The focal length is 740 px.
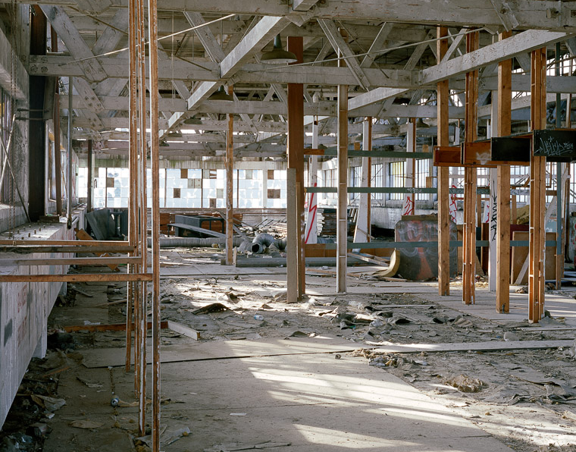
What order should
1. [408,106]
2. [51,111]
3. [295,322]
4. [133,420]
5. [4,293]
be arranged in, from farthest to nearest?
[408,106] > [51,111] > [295,322] > [133,420] > [4,293]

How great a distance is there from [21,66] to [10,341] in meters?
7.45

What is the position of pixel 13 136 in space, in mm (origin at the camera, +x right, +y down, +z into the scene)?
(-4329, -1421, 11908)

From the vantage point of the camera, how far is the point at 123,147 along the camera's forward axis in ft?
132

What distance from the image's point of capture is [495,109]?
13486 millimetres

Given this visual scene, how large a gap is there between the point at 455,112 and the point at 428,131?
791cm

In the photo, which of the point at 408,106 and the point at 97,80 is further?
the point at 408,106

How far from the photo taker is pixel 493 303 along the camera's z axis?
12.9 m

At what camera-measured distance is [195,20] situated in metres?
12.7

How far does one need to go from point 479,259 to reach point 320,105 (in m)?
5.64

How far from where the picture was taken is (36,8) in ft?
43.5

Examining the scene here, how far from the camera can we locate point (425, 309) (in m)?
12.1

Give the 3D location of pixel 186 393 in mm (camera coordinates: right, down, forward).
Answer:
(-965, 1587, 7118)

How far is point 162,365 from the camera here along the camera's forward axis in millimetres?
8425

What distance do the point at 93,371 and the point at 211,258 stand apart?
45.1ft

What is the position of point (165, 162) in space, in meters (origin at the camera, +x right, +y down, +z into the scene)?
(-8.41, -4.37, 51.46)

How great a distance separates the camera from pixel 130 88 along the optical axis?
671cm

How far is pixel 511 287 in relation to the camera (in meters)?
15.2

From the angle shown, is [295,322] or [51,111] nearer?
[295,322]

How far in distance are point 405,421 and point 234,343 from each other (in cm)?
383

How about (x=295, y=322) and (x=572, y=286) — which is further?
(x=572, y=286)

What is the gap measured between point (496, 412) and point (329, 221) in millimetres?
23395

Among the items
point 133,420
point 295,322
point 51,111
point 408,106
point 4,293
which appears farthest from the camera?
point 408,106
